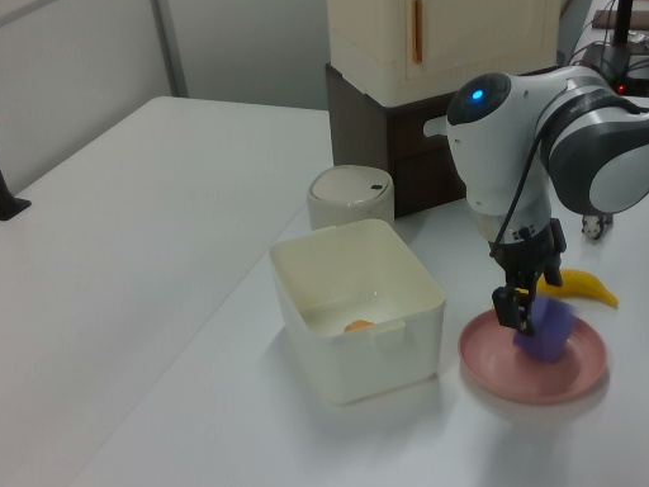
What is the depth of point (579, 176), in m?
0.721
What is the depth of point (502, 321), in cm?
95.1
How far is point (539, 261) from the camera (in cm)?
90.2
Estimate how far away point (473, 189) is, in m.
0.830
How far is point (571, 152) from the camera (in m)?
0.727
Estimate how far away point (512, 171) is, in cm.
79.4
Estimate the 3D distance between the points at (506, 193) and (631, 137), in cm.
15.1
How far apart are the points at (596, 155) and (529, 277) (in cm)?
25.3
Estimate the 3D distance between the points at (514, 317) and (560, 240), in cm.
13.2
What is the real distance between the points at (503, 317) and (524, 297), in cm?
3.6
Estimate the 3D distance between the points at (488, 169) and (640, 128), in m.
0.152
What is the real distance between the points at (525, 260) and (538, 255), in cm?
1.6
